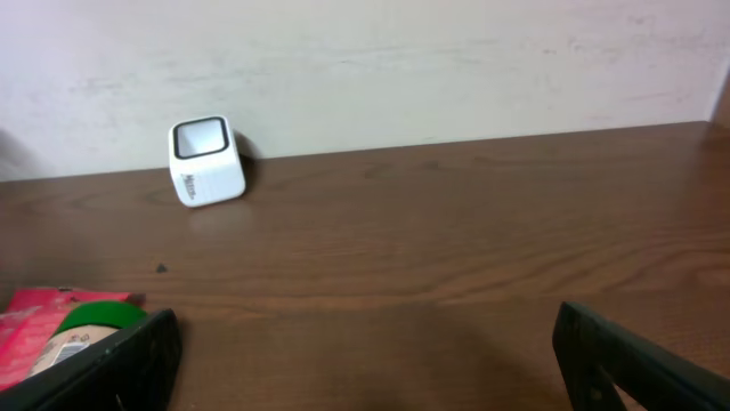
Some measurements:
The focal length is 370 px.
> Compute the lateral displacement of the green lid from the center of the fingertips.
Left 16.9 cm.
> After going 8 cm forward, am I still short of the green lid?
Yes.
